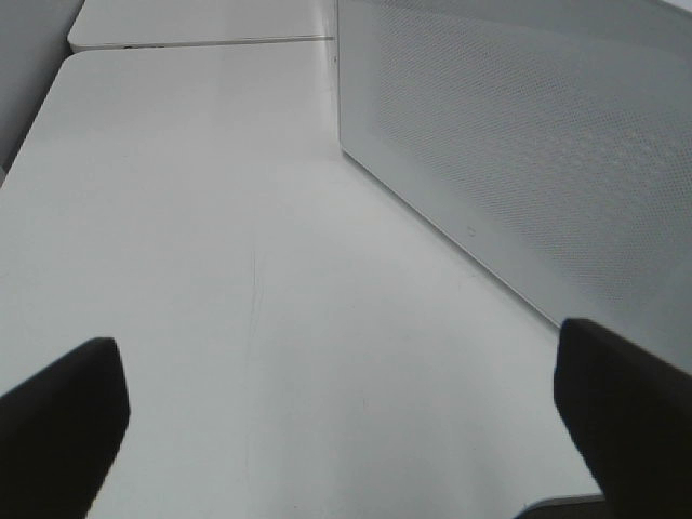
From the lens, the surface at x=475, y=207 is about 413 millimeters away.
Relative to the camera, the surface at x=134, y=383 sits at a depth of 398 millimeters.
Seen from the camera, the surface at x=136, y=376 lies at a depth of 401 millimeters.
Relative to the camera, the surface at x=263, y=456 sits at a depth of 360 millimeters.
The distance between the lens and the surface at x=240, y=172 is 539 millimeters.
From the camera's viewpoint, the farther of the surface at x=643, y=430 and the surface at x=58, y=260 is the surface at x=58, y=260.
